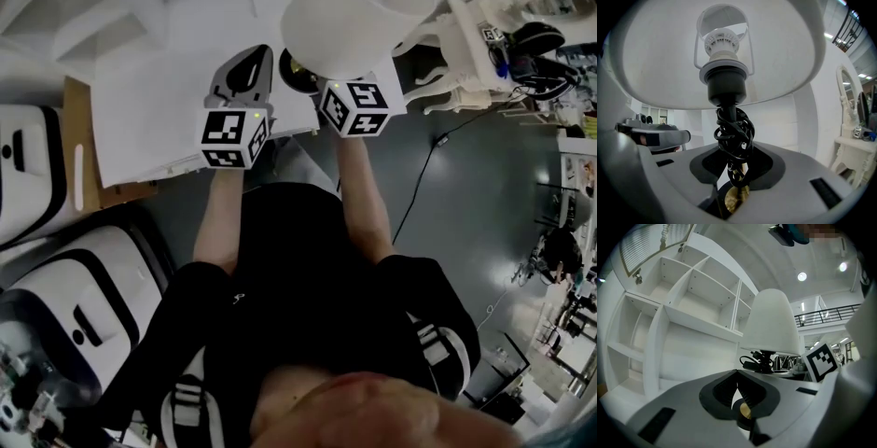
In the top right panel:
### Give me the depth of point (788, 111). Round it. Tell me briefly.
Its depth is about 50 centimeters.

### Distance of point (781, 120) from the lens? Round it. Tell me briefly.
Looks like 52 centimeters.

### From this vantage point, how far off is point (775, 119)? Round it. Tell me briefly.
The depth is 54 centimeters.

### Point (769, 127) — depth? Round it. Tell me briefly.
Roughly 55 centimeters from the viewpoint.

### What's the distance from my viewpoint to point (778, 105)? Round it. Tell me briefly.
It's about 54 centimeters away.

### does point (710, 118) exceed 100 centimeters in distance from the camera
No.

